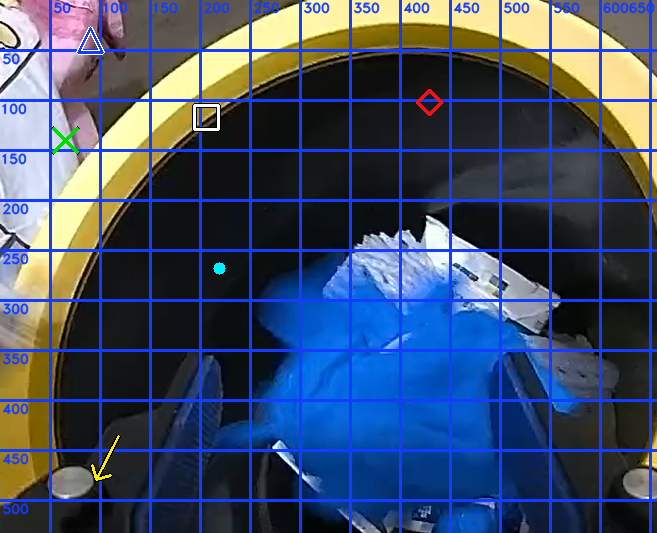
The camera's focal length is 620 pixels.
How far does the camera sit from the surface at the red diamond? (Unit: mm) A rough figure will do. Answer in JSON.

{"result_mm": 256}

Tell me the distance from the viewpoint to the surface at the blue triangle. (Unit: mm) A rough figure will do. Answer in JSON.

{"result_mm": 600}

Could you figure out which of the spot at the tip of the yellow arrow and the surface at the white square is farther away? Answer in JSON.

{"result": "surface at the white square"}

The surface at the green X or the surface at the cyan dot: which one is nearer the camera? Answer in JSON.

{"result": "surface at the cyan dot"}

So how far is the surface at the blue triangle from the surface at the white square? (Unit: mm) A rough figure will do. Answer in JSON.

{"result_mm": 417}

